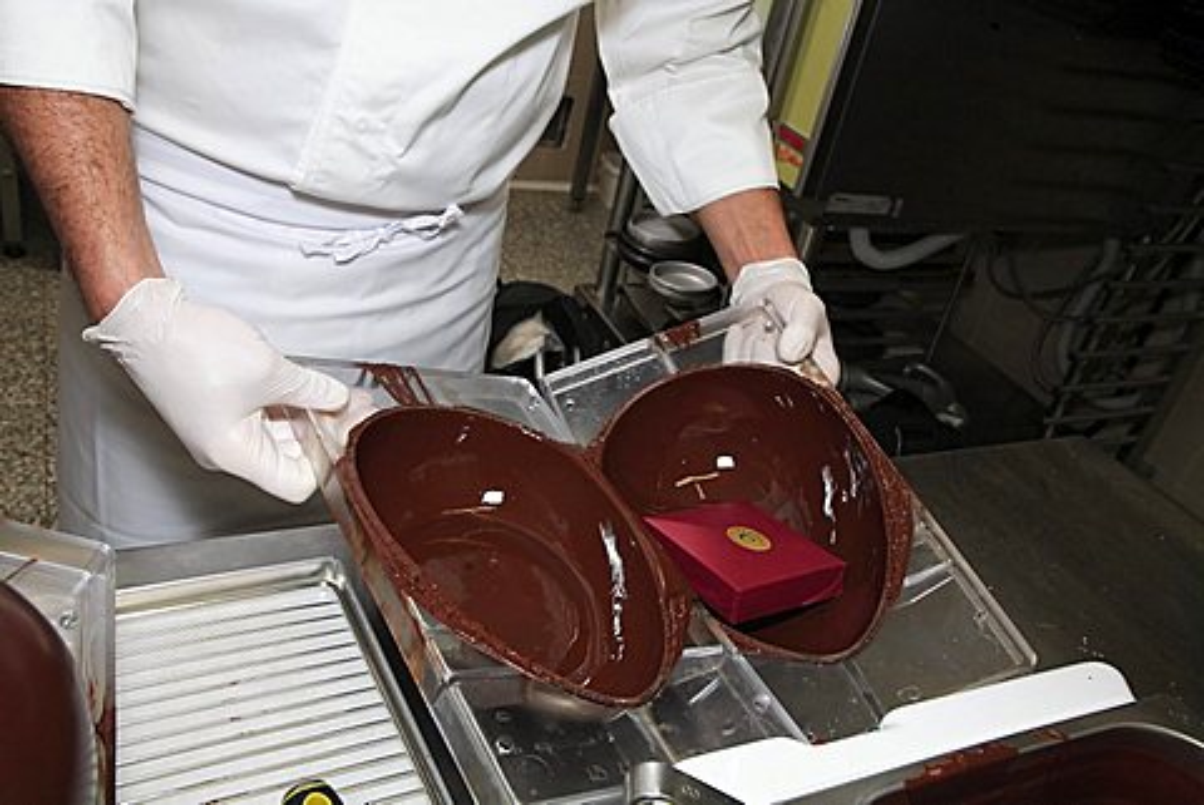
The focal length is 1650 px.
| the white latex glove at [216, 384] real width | 9 cm. |
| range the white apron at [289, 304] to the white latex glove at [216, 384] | 30 cm. |
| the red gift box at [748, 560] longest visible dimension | 14 cm. |
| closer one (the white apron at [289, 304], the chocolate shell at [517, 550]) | The chocolate shell. |
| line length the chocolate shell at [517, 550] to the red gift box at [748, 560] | 16 cm. |
